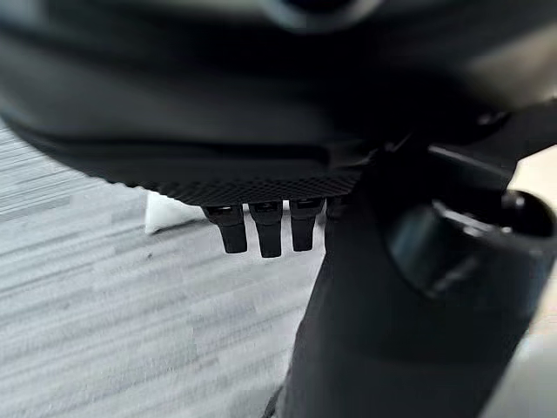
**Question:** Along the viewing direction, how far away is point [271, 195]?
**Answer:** The z-distance from the camera to point [271, 195] is 0.093 metres.

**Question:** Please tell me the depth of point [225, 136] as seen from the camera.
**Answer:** Point [225, 136] appears at a camera distance of 0.061 metres.

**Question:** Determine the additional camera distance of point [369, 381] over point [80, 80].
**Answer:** Point [369, 381] is farther from the camera than point [80, 80] by 0.021 metres.

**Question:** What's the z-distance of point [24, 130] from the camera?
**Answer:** The estimated depth of point [24, 130] from the camera is 0.056 metres.

